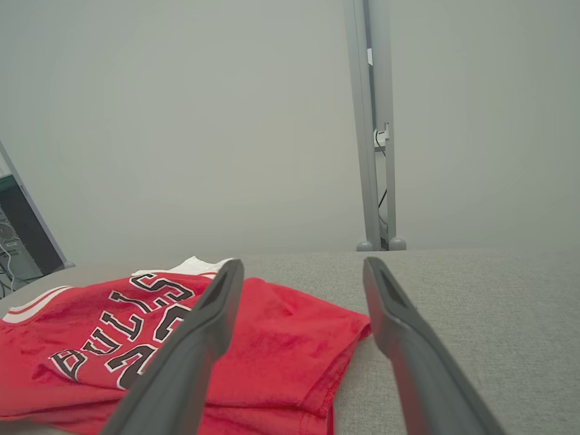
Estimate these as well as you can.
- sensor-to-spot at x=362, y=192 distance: 64.6 cm
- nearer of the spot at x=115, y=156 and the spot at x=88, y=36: The spot at x=88, y=36
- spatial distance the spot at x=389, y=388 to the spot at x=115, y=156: 76.6 cm
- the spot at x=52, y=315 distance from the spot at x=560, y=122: 80.9 cm
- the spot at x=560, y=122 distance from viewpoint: 50.9 cm
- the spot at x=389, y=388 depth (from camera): 20.6 cm
